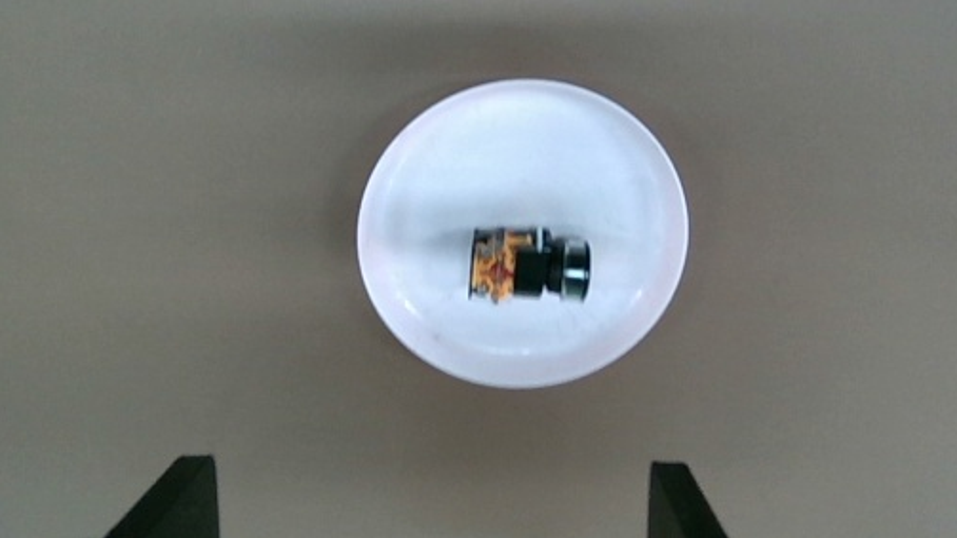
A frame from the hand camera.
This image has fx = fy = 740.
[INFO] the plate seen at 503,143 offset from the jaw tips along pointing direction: 25.6 cm
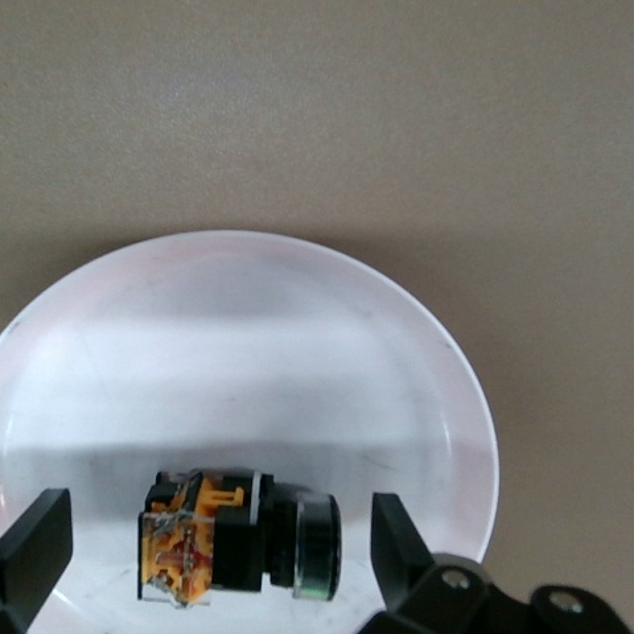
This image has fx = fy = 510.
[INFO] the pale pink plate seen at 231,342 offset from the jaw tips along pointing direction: 2.1 cm
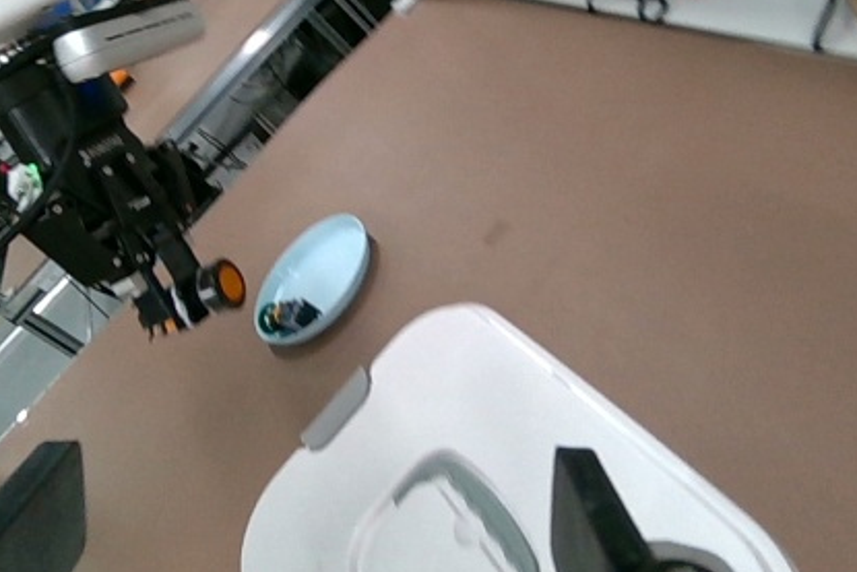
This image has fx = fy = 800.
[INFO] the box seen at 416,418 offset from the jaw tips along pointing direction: 31.8 cm
